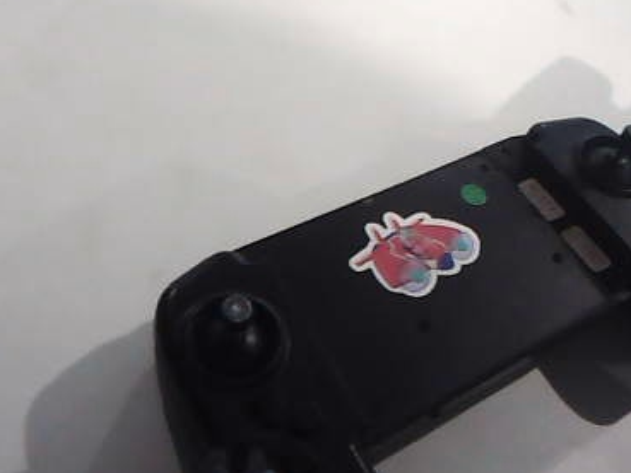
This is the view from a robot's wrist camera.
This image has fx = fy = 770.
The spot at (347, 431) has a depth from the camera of 23 cm.
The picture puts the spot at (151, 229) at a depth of 30 cm.
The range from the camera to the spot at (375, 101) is 36 cm.
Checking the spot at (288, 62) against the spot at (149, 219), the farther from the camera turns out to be the spot at (288, 62).
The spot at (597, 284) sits 29 cm from the camera.
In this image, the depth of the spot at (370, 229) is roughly 28 cm.
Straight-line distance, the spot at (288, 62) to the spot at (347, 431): 19 cm.
